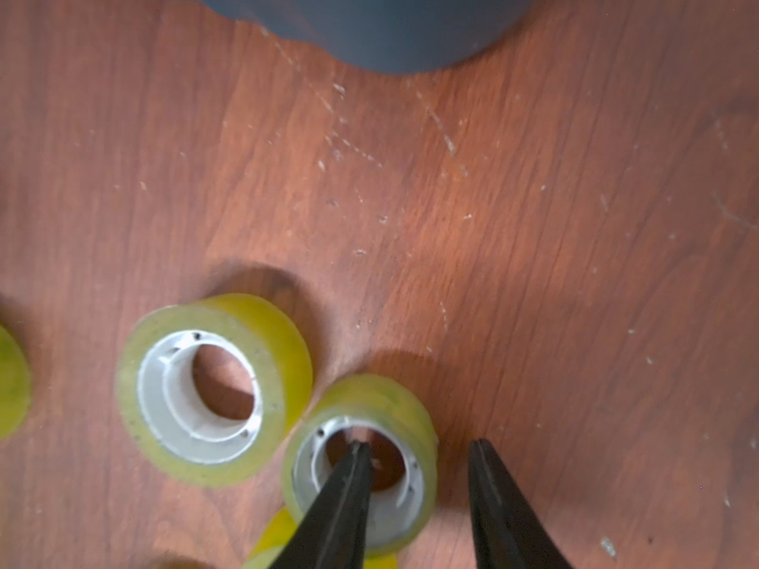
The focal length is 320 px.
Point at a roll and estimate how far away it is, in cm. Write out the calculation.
Pixel: (201, 447)
Edge pixels: (197, 302), (236, 482)
Span in the image = sqrt((236 - 197)^2 + (482 - 302)^2) = 184 px
Actual span ≈ 4.7 cm
Distance = focal length * actual span / span in the image = 320 * 4.7 / 184 = 8.2 cm
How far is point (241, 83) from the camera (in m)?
0.09
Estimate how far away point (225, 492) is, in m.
0.11
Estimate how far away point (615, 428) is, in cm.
9.5
